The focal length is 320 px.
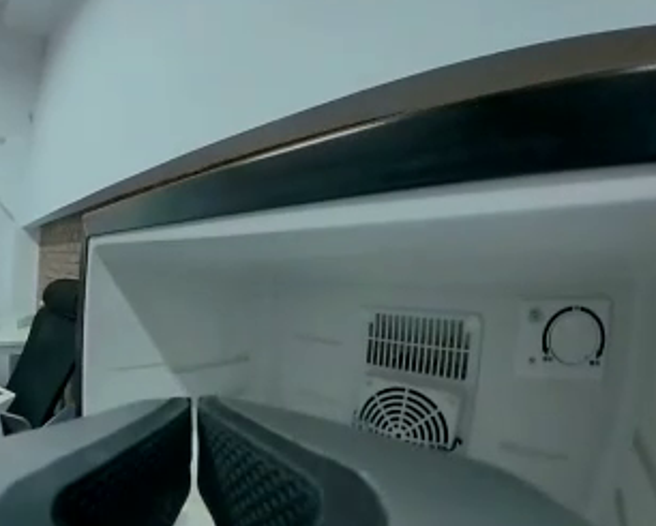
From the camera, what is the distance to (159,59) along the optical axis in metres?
0.668

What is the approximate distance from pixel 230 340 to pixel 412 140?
0.993 feet

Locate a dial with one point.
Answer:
(573, 333)

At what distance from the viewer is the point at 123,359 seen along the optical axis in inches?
9.18

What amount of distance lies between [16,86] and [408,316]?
10.075 feet

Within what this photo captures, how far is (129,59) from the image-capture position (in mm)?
766

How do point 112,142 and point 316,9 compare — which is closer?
point 316,9

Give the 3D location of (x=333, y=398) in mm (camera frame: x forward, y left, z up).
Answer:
(326, -10, -133)

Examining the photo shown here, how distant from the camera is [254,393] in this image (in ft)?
1.208

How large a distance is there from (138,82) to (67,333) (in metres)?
0.950

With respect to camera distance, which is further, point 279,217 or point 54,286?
point 54,286

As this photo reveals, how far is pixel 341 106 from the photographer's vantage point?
44.0 centimetres

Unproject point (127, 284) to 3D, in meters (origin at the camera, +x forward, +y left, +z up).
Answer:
(0.231, 0.161, -0.020)

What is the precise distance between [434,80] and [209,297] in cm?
36.2

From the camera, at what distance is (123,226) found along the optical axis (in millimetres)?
169

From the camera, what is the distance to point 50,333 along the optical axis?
0.969 meters

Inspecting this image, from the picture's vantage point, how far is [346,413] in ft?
1.039

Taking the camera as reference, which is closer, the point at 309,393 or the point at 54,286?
the point at 309,393
